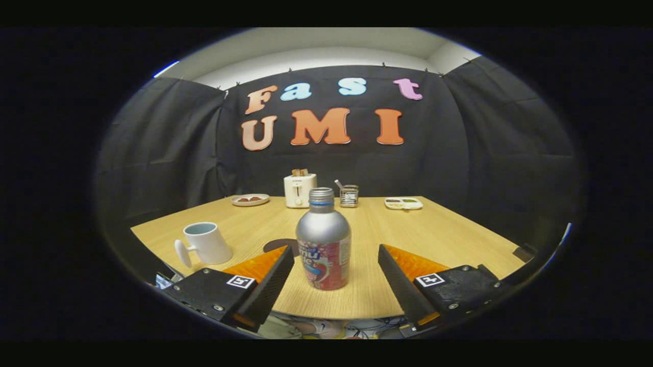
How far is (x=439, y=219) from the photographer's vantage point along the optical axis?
46.7 centimetres

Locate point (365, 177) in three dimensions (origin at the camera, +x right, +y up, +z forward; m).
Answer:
(0.195, 0.062, 0.935)

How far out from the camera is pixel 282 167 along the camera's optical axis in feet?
3.30

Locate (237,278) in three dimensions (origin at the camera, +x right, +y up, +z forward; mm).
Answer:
(-55, -62, 70)

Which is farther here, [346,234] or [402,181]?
[402,181]

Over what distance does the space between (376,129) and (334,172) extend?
0.38 metres

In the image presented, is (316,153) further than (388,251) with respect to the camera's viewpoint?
Yes

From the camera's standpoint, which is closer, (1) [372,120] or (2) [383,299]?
(2) [383,299]

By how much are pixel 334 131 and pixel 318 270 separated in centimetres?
89.5

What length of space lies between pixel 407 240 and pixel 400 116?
2.775ft

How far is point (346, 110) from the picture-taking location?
90.0 cm

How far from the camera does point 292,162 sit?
0.99 metres

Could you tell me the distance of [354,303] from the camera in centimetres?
16.8

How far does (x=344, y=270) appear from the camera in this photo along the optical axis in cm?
20.3

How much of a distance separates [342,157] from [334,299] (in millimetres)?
854

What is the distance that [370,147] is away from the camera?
35.78 inches

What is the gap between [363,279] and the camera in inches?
8.90

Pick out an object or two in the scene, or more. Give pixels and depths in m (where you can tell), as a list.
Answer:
- silver bottle (323, 239): 0.180 m
- small wire holder (349, 195)
- white cup (205, 243): 0.216 m
- dark round coaster (279, 244)
- white divided tray (403, 203)
- white toaster (299, 189): 0.702 m
